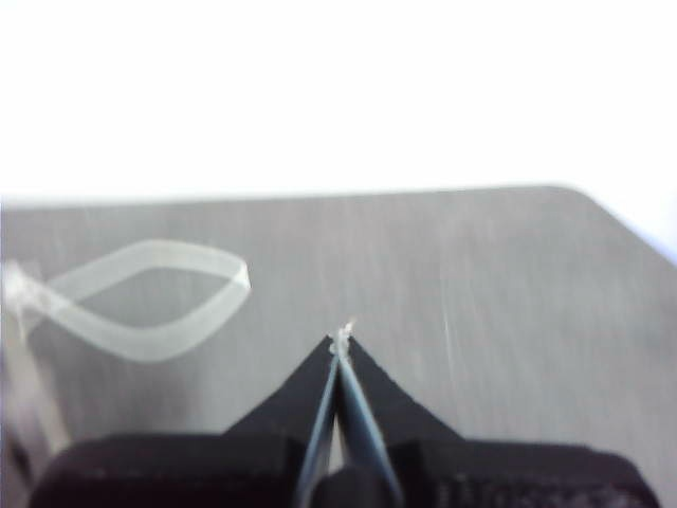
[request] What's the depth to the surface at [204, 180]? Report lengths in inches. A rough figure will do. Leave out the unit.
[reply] 29
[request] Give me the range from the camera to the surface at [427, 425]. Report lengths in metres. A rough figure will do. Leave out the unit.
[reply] 0.08
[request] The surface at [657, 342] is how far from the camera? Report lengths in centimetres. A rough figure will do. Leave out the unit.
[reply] 44
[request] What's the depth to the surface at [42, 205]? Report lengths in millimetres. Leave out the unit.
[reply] 725
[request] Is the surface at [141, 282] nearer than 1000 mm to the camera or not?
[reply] Yes.
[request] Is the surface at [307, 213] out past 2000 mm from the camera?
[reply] No.
